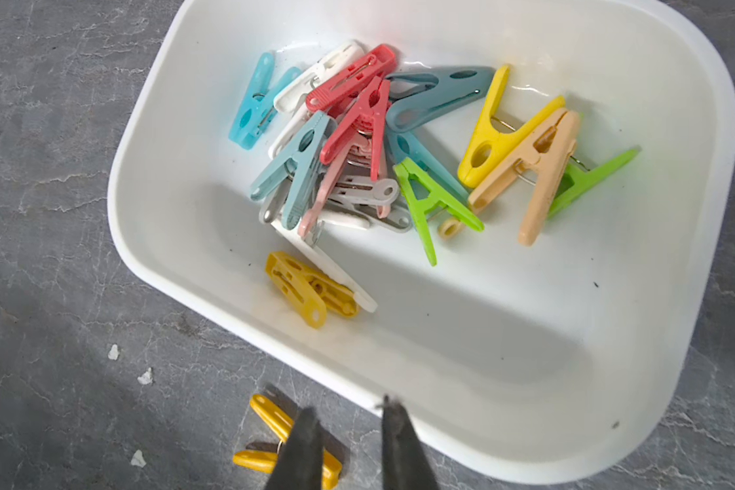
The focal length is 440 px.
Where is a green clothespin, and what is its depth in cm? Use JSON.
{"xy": [439, 200], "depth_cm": 21.0}
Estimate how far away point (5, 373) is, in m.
0.31
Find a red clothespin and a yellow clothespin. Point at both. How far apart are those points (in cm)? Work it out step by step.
Red clothespin: at (378, 63), depth ≈ 24.4 cm
Yellow clothespin: at (251, 459), depth ≈ 22.4 cm
Difference across the image ≈ 20.2 cm
Depth difference = 24.4 − 22.4 = 2.0 cm
Total distance = √(difference across the image² + depth difference²) = √(20.2² + 2.0²) = 20.3 cm
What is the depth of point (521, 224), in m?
0.20
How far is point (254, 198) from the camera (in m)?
0.23
